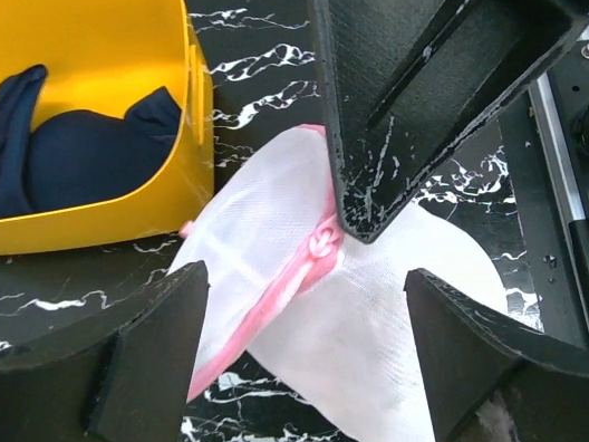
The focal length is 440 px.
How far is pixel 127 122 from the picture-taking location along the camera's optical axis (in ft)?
1.415

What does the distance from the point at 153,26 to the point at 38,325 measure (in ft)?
0.952

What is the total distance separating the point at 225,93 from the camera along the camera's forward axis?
439mm

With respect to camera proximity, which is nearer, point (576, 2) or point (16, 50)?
point (576, 2)

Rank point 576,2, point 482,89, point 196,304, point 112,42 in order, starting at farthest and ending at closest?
point 112,42 > point 196,304 > point 482,89 > point 576,2

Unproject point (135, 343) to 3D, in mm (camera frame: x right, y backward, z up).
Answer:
(-32, -89, -25)

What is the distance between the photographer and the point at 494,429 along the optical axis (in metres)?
0.075

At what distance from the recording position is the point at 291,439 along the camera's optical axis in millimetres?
335

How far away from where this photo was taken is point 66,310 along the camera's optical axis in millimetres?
397

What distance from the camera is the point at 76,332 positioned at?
8.8 centimetres

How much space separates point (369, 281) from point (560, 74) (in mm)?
332

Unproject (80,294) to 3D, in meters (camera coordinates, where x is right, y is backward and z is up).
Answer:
(-0.193, -0.399, -0.066)

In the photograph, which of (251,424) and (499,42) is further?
(251,424)

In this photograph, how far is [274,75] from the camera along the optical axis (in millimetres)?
436

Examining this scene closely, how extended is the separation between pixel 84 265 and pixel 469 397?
39.4 centimetres

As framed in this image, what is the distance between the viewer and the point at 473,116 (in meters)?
0.110

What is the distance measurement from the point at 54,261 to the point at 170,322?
14.22 inches

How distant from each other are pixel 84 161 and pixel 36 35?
0.450 feet

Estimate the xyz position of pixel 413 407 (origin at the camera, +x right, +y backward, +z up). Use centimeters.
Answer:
(5.4, -19.4, -8.5)

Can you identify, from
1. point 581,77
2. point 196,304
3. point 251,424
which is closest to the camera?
point 196,304

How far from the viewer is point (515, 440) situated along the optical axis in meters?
0.067

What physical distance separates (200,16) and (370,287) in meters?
0.411

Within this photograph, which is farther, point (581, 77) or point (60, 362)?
point (581, 77)
